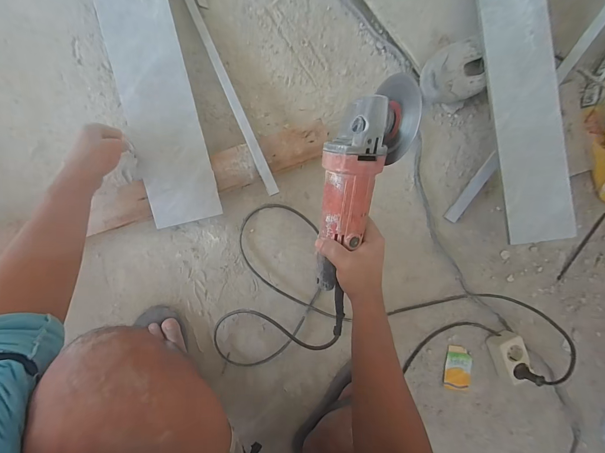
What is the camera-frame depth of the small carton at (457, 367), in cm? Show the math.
Edges: (460, 345), (455, 389)
Real size across the view ≈ 9.9 cm
Apparent size = √((460 - 455)² + (389 - 345)²) = 44 px
Focal length ≈ 290 px
Distance = focal length × real size / apparent size = 290 × 9.9 / 44 = 65.2 cm
